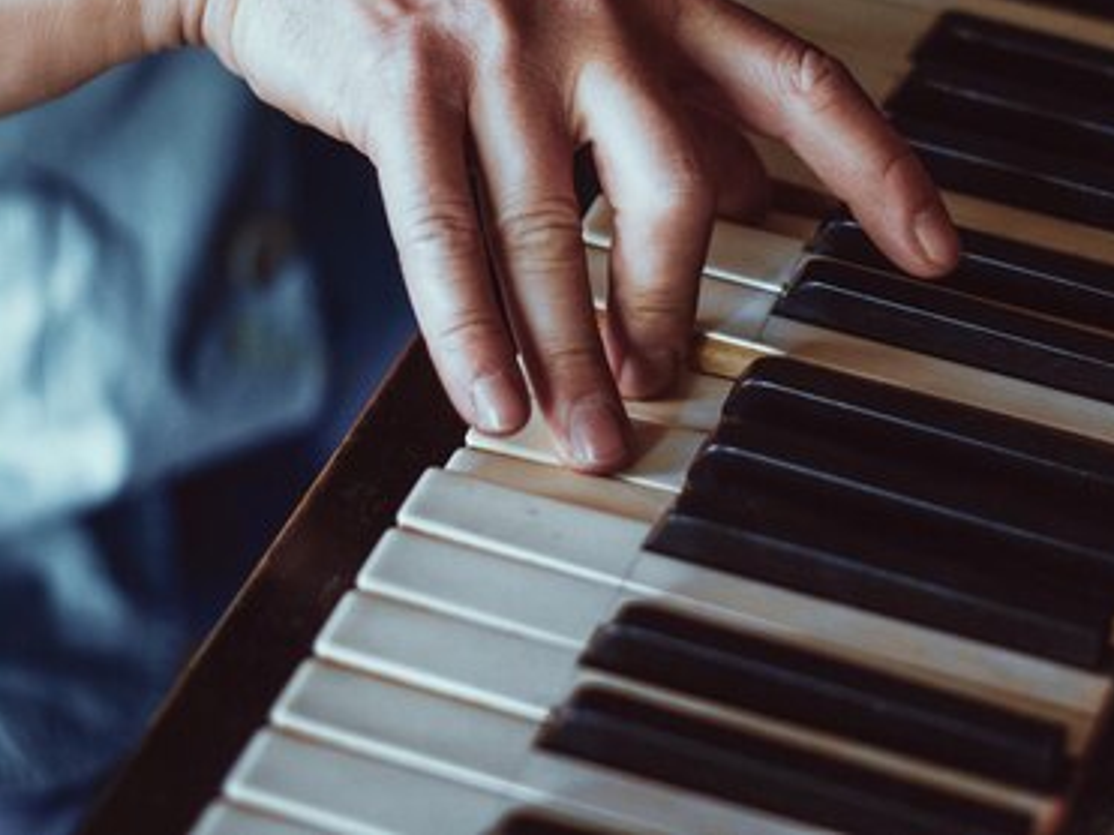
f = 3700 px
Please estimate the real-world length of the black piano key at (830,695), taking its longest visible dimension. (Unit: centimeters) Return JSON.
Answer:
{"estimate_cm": 9}
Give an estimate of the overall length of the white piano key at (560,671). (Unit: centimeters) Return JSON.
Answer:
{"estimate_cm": 13}
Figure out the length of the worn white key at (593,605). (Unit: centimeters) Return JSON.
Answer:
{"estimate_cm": 14}
